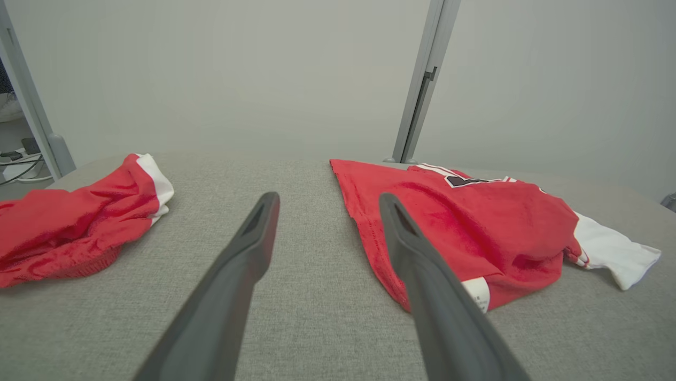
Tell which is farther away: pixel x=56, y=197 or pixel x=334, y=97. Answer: pixel x=334, y=97
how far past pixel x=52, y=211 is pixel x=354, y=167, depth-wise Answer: 18.9 cm
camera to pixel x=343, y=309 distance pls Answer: 21.8 cm
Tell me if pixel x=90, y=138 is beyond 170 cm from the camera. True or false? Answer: false
